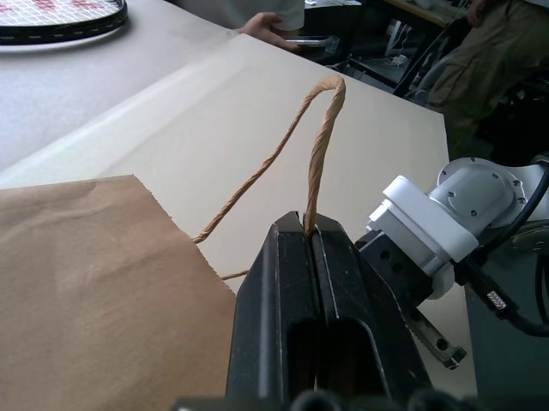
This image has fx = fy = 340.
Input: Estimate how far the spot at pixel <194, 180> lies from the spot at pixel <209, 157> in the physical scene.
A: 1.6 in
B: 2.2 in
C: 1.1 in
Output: A
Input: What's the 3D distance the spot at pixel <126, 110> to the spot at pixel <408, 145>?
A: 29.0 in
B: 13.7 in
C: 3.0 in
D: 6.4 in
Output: B
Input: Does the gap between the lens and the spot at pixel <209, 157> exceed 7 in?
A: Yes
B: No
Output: A
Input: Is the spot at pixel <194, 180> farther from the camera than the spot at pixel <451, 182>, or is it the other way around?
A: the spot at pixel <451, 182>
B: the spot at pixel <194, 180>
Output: B
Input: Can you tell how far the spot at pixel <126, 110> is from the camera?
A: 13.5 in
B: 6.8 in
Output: A
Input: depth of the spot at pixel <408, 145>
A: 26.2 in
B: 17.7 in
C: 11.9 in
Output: B
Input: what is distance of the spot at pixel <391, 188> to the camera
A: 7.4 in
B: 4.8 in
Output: A
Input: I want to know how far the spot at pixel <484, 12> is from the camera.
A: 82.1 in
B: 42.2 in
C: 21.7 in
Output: B
